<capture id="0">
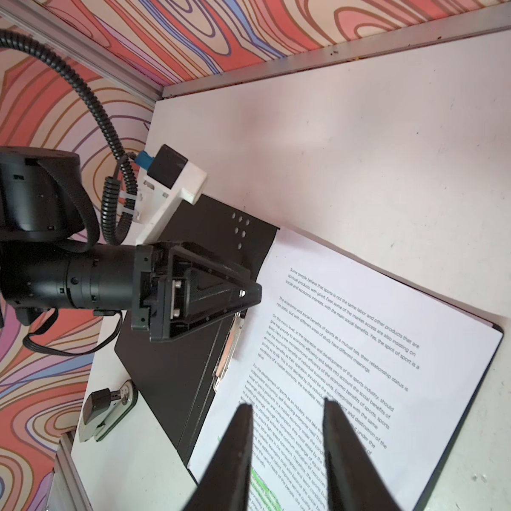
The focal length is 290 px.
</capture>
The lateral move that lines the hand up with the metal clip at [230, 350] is 0.059 m to the left.
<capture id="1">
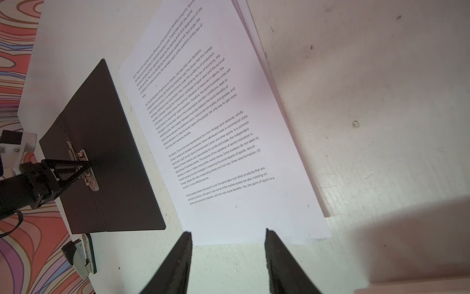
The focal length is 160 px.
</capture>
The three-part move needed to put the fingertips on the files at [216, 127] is 0.010 m to the left, 0.014 m up and 0.134 m forward.
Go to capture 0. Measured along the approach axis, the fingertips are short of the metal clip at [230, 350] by 0.191 m.
